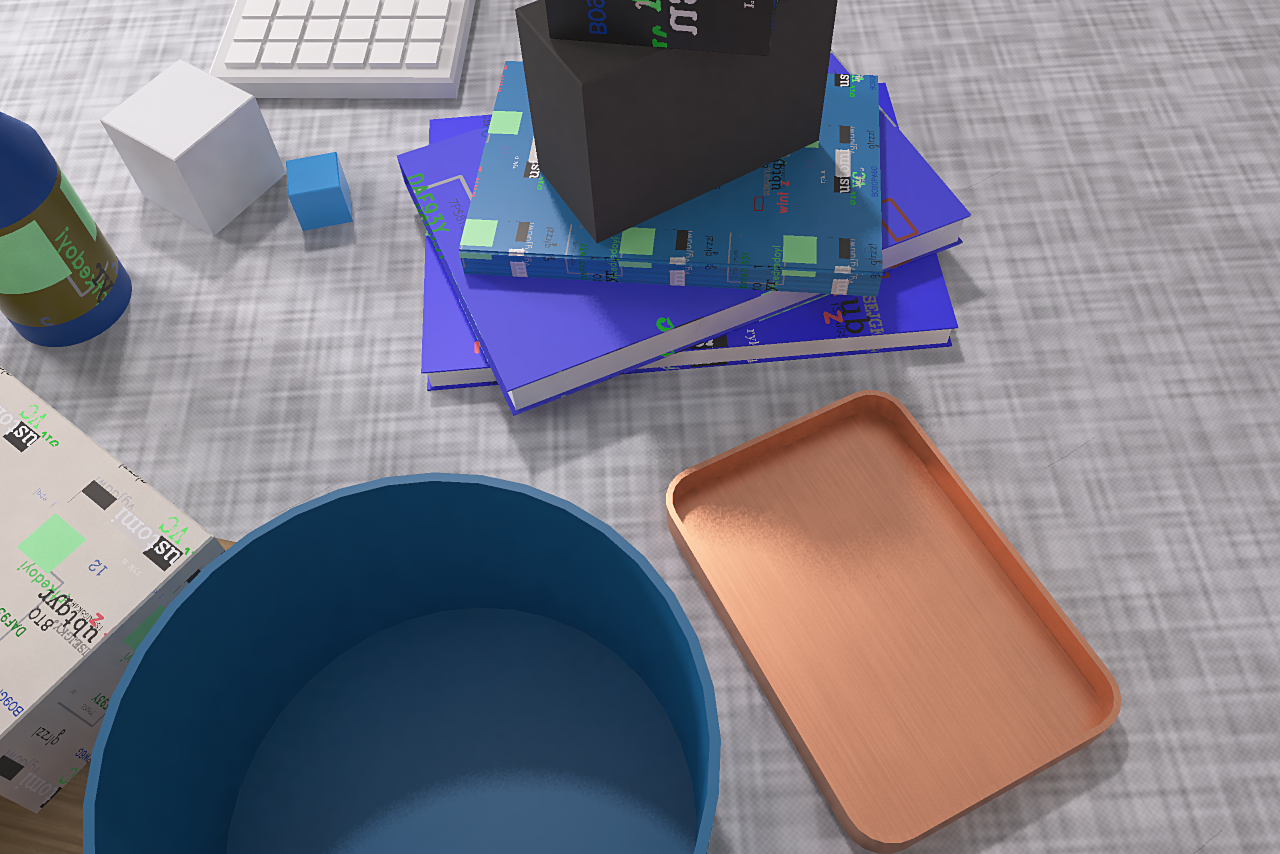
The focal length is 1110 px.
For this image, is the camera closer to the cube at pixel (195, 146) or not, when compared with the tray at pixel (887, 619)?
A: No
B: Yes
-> A: No
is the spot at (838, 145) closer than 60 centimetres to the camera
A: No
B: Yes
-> B: Yes
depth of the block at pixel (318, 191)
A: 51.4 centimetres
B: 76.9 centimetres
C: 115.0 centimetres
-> A: 51.4 centimetres
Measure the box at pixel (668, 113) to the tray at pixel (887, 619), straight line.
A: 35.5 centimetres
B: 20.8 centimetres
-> B: 20.8 centimetres
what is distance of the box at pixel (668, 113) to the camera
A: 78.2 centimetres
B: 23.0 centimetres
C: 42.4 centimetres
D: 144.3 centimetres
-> C: 42.4 centimetres
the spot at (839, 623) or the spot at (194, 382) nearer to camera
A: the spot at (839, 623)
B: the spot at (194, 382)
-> A: the spot at (839, 623)
